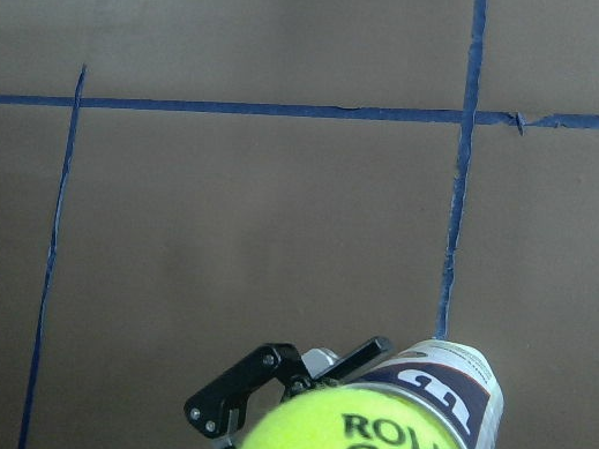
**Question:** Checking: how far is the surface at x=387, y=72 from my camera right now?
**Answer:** 17.0 in.

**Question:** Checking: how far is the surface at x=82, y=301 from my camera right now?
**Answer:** 21.3 in.

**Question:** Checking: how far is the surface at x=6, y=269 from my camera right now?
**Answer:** 23.0 in.

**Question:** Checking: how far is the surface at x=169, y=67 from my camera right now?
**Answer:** 20.5 in.

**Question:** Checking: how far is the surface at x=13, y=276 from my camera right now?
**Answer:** 22.8 in.

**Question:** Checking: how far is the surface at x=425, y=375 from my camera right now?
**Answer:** 8.6 in.

